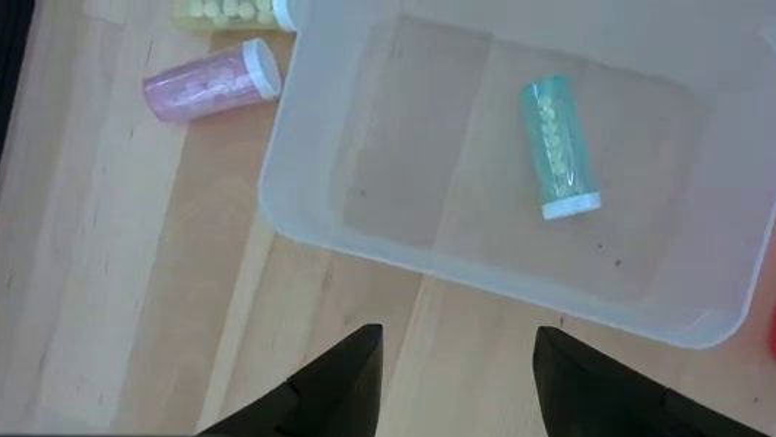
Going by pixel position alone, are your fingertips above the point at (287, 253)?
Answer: No.
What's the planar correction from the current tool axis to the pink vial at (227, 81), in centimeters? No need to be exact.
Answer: Move 10cm left and 6cm up.
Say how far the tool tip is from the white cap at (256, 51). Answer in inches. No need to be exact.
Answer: Roughly 7in.
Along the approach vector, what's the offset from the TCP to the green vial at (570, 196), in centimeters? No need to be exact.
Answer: Around 11cm to go.
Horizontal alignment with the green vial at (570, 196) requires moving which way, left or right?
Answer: Right, that's it.
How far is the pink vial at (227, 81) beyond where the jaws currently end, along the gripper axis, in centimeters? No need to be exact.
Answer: 15cm more.
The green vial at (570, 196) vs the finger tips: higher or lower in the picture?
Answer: The green vial at (570, 196) is higher in the picture.
